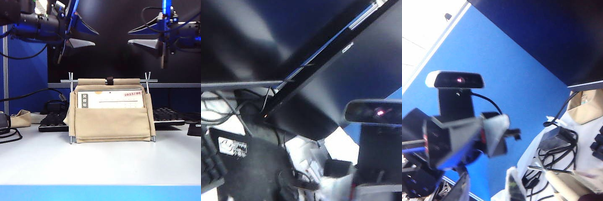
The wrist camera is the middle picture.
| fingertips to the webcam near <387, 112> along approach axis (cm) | 14.2 |
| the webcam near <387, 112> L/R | right |
